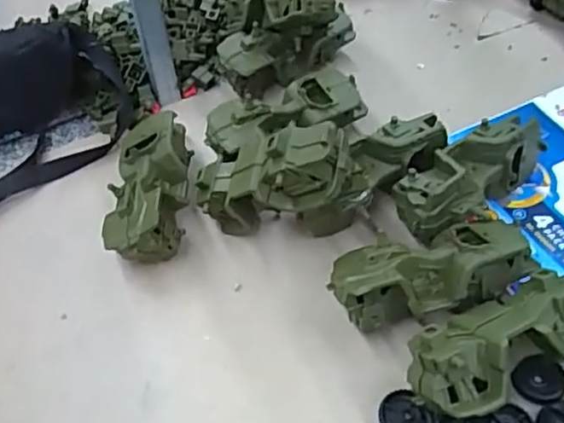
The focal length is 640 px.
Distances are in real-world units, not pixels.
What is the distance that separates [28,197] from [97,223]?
107 mm

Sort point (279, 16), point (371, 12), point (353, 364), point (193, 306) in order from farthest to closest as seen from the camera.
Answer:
point (371, 12) > point (279, 16) > point (193, 306) > point (353, 364)

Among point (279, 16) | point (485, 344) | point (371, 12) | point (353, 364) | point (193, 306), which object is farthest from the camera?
point (371, 12)

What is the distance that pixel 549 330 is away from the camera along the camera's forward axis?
1.688 ft

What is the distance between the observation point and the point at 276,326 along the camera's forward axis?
24.00 inches

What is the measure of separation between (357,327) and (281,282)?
0.305ft

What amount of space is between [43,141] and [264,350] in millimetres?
432

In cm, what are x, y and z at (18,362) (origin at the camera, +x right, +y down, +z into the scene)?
(-25.0, 14.3, 60.0)

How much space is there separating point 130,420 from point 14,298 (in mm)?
193

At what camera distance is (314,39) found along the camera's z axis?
0.81 metres

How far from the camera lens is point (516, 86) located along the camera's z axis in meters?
0.83

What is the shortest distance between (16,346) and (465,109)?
589mm

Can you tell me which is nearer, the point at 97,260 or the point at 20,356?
the point at 20,356

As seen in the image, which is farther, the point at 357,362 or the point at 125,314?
the point at 125,314

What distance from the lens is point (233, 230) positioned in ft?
2.23

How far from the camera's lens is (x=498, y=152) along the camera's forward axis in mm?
662

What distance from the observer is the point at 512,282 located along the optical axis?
59.8 cm

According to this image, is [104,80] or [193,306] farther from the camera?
[104,80]

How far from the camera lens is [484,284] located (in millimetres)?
588

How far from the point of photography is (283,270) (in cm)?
65.5

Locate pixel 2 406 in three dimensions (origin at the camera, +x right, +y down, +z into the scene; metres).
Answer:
(-0.252, 0.176, 0.571)

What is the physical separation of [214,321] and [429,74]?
0.46 metres

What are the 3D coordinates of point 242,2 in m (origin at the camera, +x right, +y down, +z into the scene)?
(-0.051, -0.270, 0.822)
